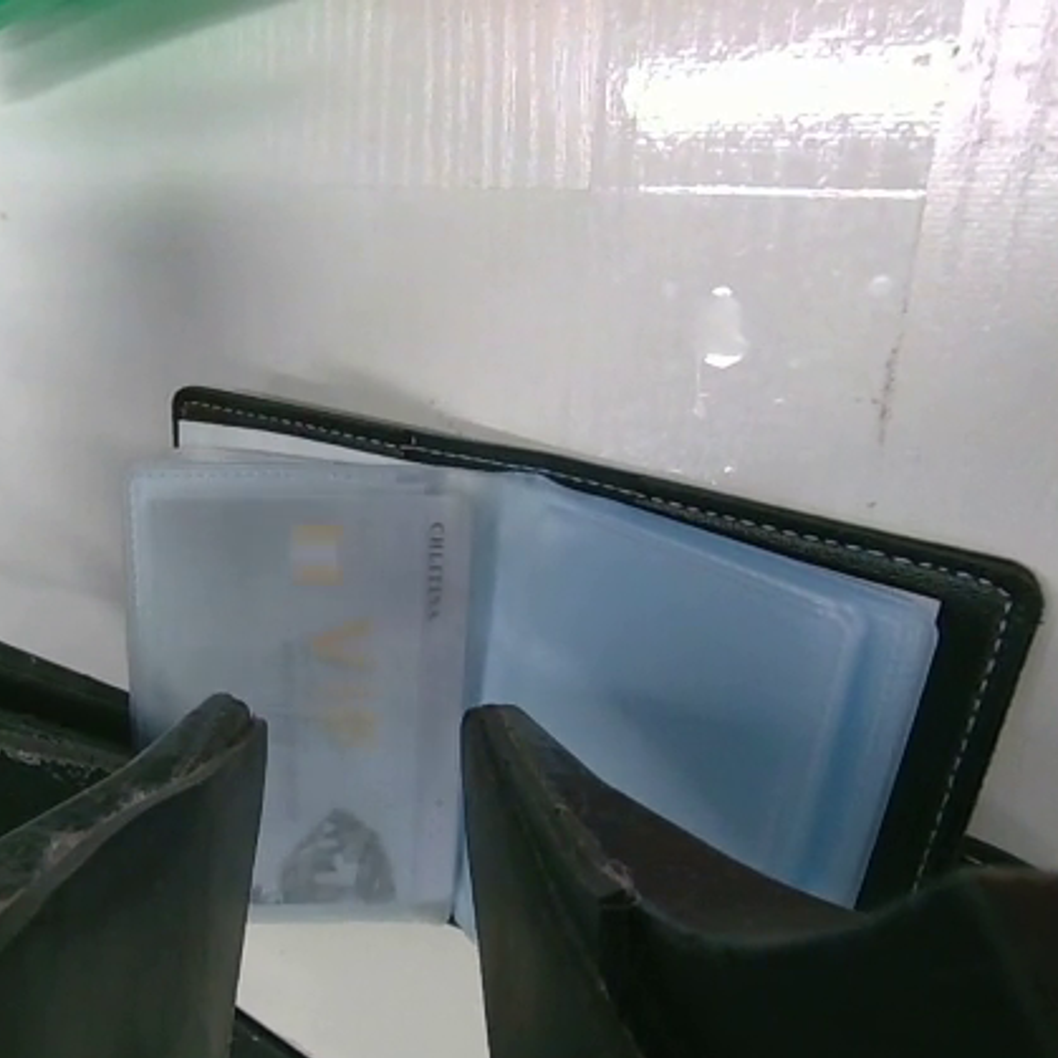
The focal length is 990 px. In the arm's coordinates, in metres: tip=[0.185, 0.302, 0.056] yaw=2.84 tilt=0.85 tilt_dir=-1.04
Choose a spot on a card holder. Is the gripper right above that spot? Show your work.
Card holder: at (986, 599)
Spot straight below the gripper: (509, 657)
Offset right in the image ≈ 0.070 m
Offset up in the image ≈ 0.026 m
Image right, in the arm's axes = (cos(yaw), sin(yaw)) = (cos(2.84), sin(2.84)) = (-0.955, 0.297)
Image up, in the arm's axes = (-sin(yaw), cos(yaw)) = (-0.297, -0.955)
Move = offset right · image right + offset up · image up = 0.070 · (-0.955, 0.297) + 0.026 · (-0.297, -0.955) = (-0.075, -0.004) m
Target = tip + move = (0.185, 0.302) + (-0.075, -0.004) = (0.110, 0.298) m
Distance to move = √((-0.075)² + (-0.004)²) = 0.075 m
Lined up (within 0.02 m)? 0.075 ≥ 0.02, so no
